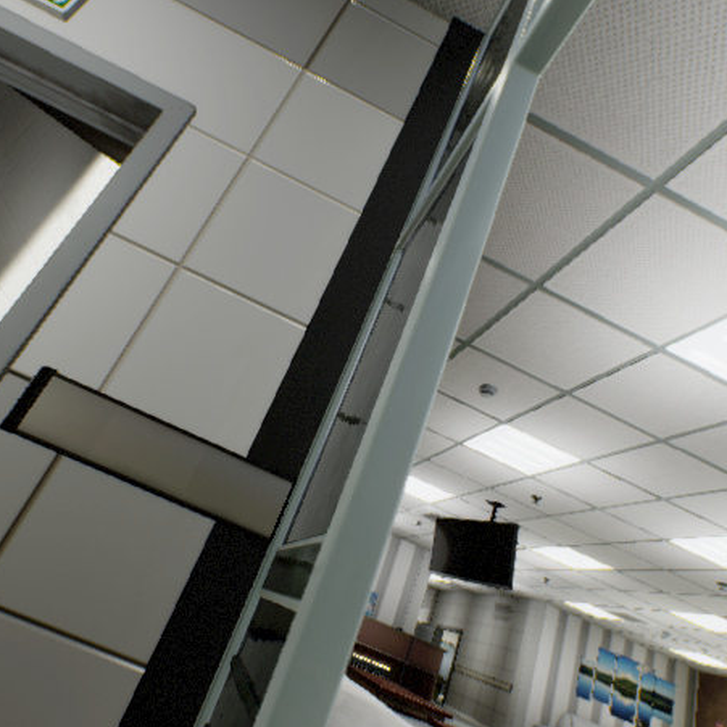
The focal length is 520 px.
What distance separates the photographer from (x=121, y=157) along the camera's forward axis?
5221 mm

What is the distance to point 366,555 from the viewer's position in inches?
26.3

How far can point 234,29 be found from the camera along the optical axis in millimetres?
1987

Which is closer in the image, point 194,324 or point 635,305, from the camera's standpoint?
point 194,324

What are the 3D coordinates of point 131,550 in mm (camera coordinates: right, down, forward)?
(-584, 471, 1247)

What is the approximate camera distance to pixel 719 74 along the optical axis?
2.22 metres

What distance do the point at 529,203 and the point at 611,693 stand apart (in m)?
14.6

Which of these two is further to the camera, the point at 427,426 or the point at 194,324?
the point at 427,426

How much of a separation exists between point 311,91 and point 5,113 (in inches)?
141

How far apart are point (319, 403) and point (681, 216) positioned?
2.37 meters

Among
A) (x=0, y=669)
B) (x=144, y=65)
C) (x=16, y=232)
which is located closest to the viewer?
(x=0, y=669)

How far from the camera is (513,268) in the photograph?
353 cm

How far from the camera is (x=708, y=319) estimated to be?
335 cm

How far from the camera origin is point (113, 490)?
1.28m

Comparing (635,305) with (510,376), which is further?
(510,376)

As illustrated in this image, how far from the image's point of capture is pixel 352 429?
3.65 feet

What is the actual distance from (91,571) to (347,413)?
73 cm

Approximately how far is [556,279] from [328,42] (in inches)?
82.7

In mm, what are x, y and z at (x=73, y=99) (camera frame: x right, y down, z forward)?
(-1017, -918, 1792)

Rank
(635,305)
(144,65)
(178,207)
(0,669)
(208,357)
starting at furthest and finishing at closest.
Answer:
(635,305) > (144,65) > (178,207) > (208,357) > (0,669)

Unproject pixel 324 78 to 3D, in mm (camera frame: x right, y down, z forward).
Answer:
(-156, -1096, 2034)

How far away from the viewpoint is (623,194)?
281cm

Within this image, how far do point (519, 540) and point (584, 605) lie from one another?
14.2ft
